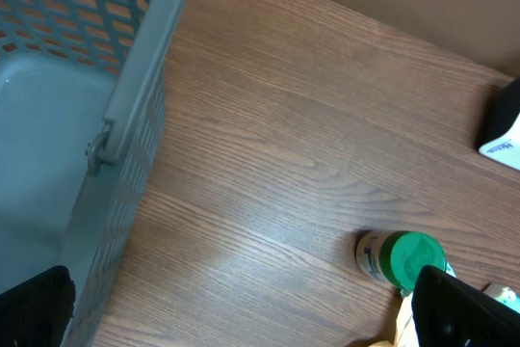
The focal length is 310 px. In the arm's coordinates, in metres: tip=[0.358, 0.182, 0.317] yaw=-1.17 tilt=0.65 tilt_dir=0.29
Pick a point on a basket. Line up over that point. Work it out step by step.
Basket: at (40, 70)
Going straight down, the gripper lands at: (205, 245)
Error right in the image: about -0.230 m
Error up in the image: about 0.229 m
Image right, in the arm's axes = (cos(yaw), sin(yaw)) = (cos(-1.17), sin(-1.17)) = (0.390, -0.921)
Image up, in the arm's axes = (-sin(yaw), cos(yaw)) = (0.921, 0.390)
Move = error right * image right + error up * image up = -0.230 * (0.390, -0.921) + 0.229 * (0.921, 0.390) = (0.121, 0.301) m
New position = tip + move = (0.358, 0.182) + (0.121, 0.301) = (0.479, 0.483) m
Length of the move = sqrt(0.121^2 + 0.301^2) = 0.324 m
Lined up to begin with (within 0.02 m)? 0.324 >= 0.02, so no
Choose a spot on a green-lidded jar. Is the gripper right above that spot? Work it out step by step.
Green-lidded jar: at (394, 253)
Going straight down, the gripper lands at: (205, 245)
Error right in the image: about 0.173 m
Error up in the image: about -0.003 m
Image right, in the arm's axes = (cos(yaw), sin(yaw)) = (cos(-1.17), sin(-1.17)) = (0.390, -0.921)
Image up, in the arm's axes = (-sin(yaw), cos(yaw)) = (0.921, 0.390)
Move = error right * image right + error up * image up = 0.173 * (0.390, -0.921) + (-0.003) * (0.921, 0.390) = (0.065, -0.161) m
New position = tip + move = (0.358, 0.182) + (0.065, -0.161) = (0.423, 0.021) m
Length of the move = sqrt(0.065^2 + (-0.161)^2) = 0.174 m
Lined up (within 0.02 m)? 0.174 >= 0.02, so no
